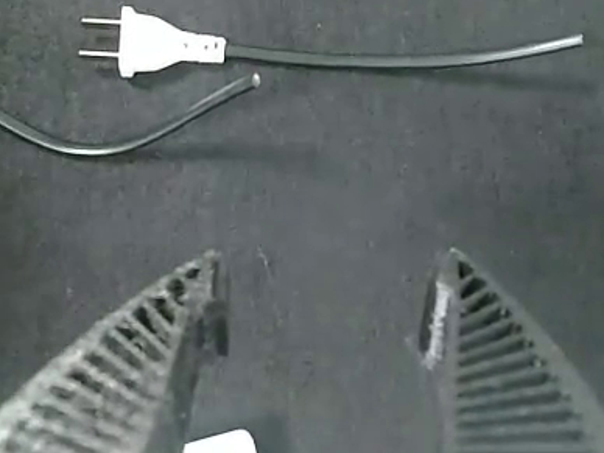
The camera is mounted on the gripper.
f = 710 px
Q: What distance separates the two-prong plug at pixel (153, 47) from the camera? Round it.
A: 10 in.
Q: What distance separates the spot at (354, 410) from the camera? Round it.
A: 10 in.
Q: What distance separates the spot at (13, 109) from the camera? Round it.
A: 10 in.
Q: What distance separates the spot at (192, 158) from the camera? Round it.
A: 10 in.
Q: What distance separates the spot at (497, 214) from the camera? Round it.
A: 10 in.
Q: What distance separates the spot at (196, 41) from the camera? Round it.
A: 10 in.
